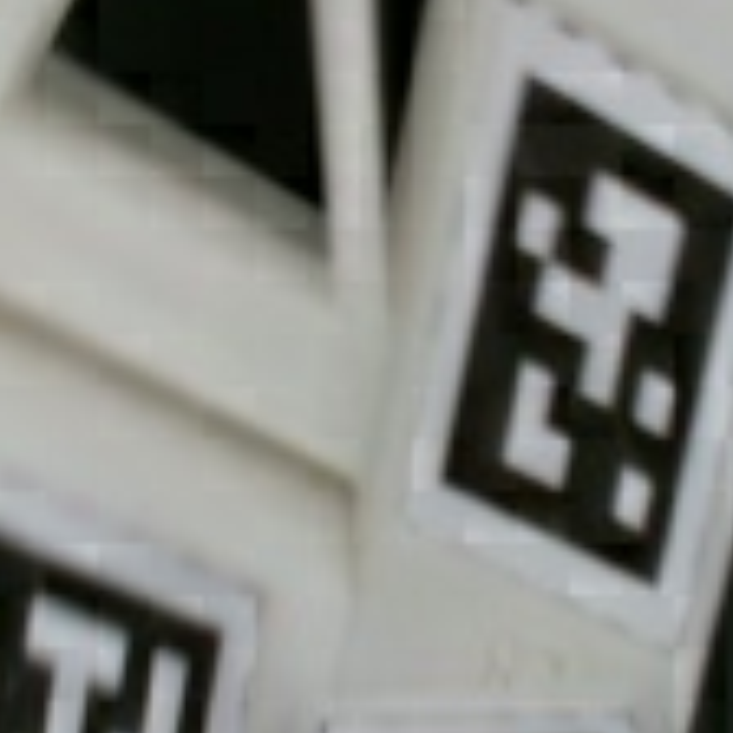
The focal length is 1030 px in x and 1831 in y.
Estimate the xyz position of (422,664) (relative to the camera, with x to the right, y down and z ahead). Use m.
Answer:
(0.005, 0.015, 0.090)

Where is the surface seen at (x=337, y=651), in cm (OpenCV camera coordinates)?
(-0.3, 1.4, 9.0)

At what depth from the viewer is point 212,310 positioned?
0.093 m

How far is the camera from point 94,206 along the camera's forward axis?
0.092 m

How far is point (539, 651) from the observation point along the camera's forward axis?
3.51 inches

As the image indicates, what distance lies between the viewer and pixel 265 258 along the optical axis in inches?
3.67

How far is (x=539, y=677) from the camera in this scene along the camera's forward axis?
0.090 meters

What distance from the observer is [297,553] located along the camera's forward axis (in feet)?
0.297

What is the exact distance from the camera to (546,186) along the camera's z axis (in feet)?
0.277

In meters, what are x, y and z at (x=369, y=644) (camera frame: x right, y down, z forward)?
(0.000, 0.014, 0.090)

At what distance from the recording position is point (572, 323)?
3.39 inches

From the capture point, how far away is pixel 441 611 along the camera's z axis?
0.293 ft
